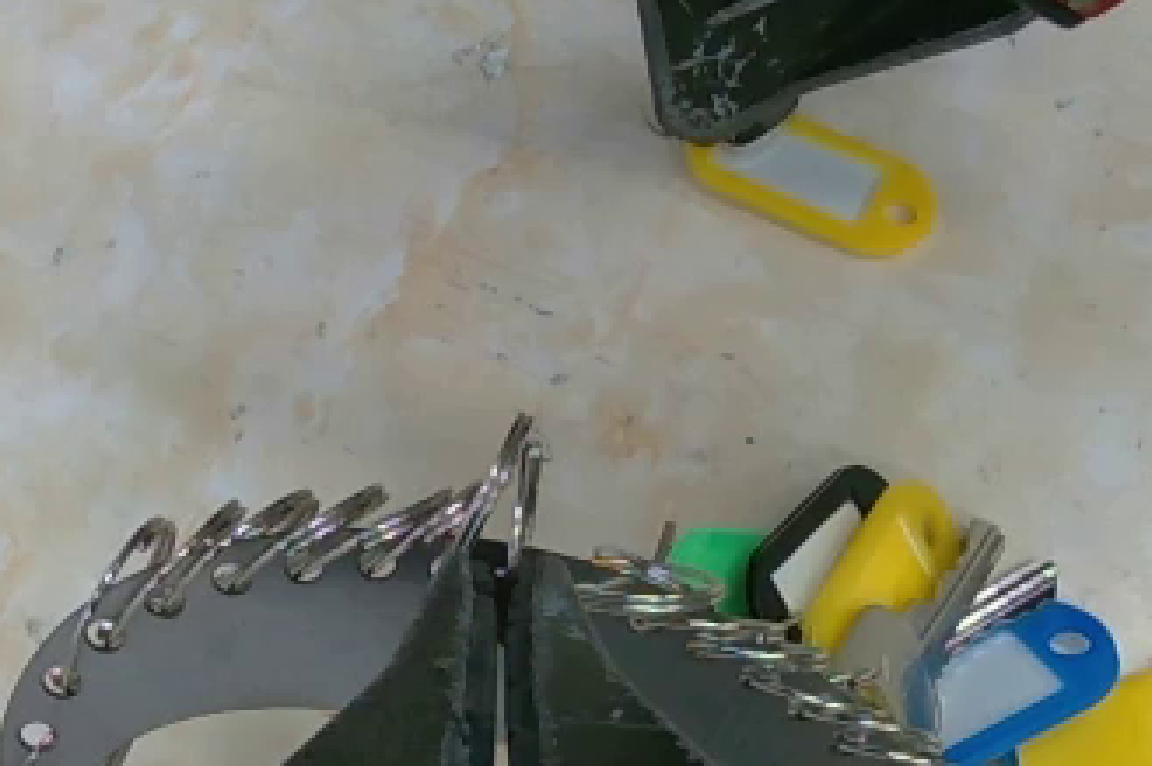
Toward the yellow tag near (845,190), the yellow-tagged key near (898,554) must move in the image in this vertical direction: up.
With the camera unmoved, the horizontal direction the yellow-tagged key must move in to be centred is left.
